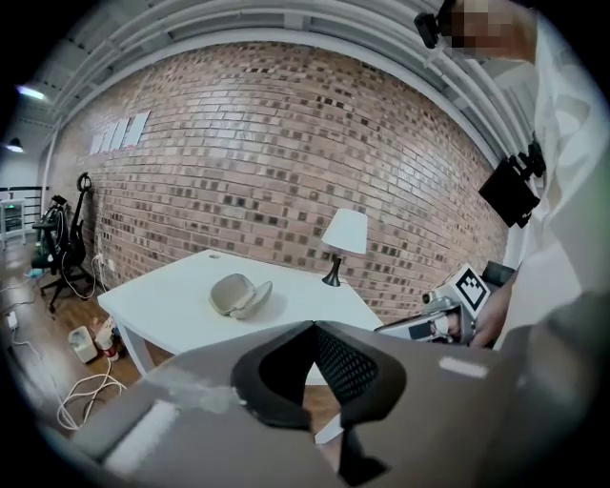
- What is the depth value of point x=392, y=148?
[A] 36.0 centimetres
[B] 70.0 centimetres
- B
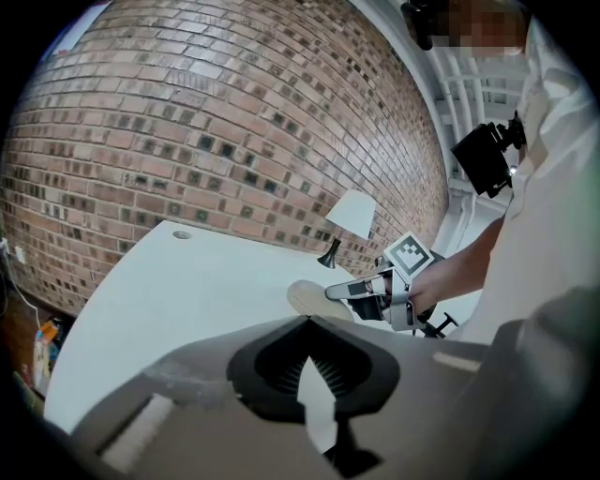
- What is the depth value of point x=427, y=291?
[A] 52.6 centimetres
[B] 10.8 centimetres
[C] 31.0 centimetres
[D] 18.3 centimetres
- D
